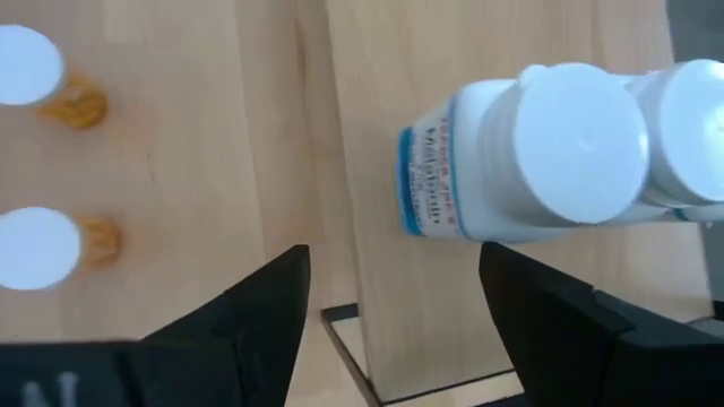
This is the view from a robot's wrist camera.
The left-right offset of the white cap near (41, 242) with respect to the end effector is 7.2 in left.
Measured from the fingertips, the round cap near (579, 124) is 2.4 in away.
Along the tool axis, the white cap near (41, 242) sits beyond the tool tip by 3.1 in.
Distance from the claw tips to the bottle near (524, 157) is estimated at 1.9 in.
